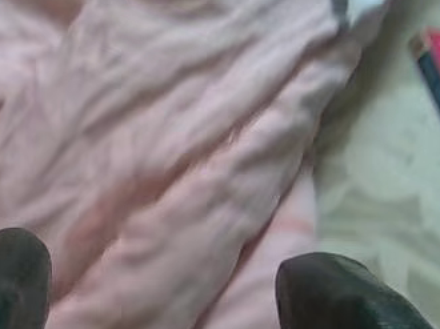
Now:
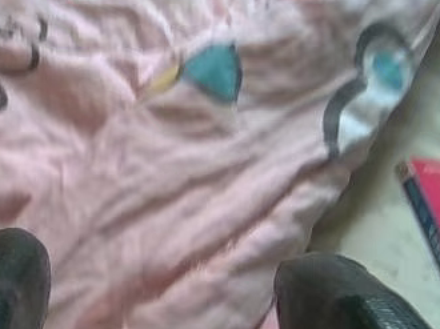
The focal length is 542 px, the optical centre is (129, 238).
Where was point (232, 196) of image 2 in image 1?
[231, 83]
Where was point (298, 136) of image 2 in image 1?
[302, 9]
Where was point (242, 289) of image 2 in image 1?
[247, 186]
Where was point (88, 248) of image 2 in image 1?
[73, 153]
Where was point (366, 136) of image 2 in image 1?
[378, 5]
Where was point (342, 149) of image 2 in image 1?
[352, 21]
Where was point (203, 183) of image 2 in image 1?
[197, 70]
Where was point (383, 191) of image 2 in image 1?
[395, 70]
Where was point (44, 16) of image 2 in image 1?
out of view
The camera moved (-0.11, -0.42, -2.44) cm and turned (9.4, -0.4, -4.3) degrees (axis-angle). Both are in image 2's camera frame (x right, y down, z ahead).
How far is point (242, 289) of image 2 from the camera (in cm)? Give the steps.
Match in image 1: (247, 186)
Lens distortion: small
Corrected for the turn = (247, 186) rotated by (-9.4, 0.4, 4.3) degrees = (251, 284)
Parallax in x = 251 - 242 = 9 px, too small to triangulate
Depth by eye: about 23.7 cm
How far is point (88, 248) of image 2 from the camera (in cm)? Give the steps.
Match in image 1: (73, 153)
Lens distortion: small
Corrected for the turn = (73, 153) rotated by (-9.4, 0.4, 4.3) degrees = (81, 239)
Parallax in y = 239 - 248 = -9 px, too small to triangulate
Depth by eye: about 23.3 cm
